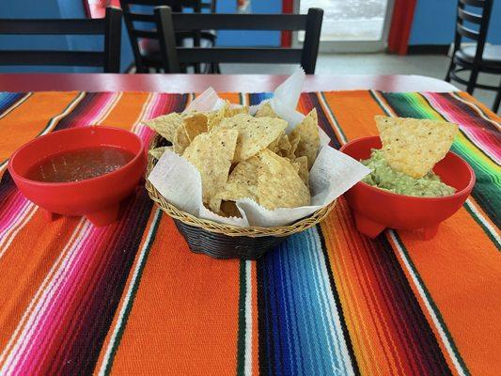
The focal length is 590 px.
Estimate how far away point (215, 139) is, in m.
0.580
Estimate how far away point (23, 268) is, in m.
0.585
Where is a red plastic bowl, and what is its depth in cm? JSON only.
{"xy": [82, 191], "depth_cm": 58.3}
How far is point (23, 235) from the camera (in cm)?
62.6
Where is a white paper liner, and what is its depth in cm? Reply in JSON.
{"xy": [255, 214], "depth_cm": 54.3}
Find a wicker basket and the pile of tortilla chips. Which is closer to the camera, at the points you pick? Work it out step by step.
Wicker basket: at (227, 233), depth ≈ 53.7 cm
Pile of tortilla chips: at (244, 154), depth ≈ 59.4 cm
Comparison: 53.7 < 59.4
Closer: wicker basket
